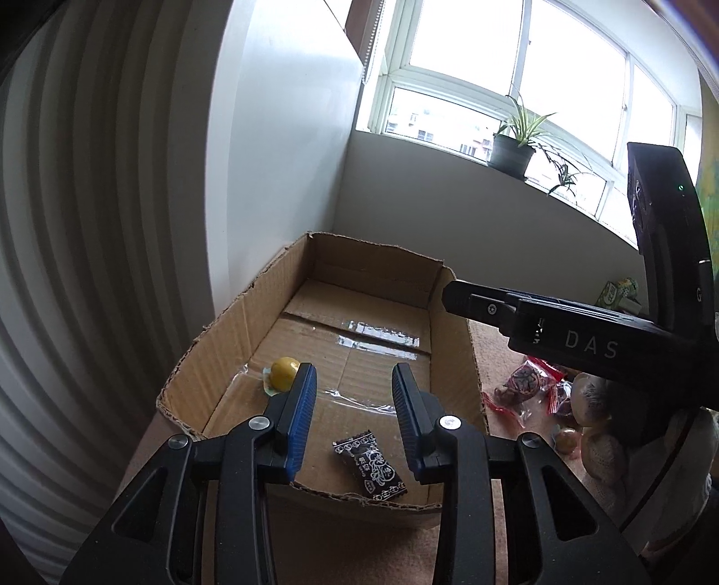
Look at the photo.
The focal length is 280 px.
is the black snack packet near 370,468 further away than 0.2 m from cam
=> no
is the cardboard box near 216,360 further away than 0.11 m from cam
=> yes
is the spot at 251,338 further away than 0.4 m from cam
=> no
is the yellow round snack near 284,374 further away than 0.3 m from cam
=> no
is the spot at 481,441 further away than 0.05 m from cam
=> yes
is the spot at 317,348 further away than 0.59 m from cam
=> no
